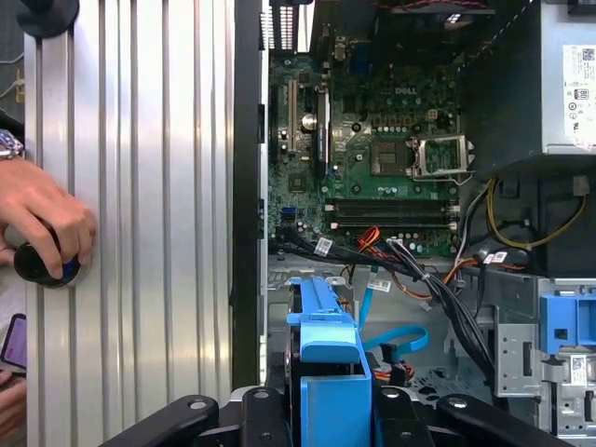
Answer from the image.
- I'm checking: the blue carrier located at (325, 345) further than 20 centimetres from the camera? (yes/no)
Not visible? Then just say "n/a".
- no
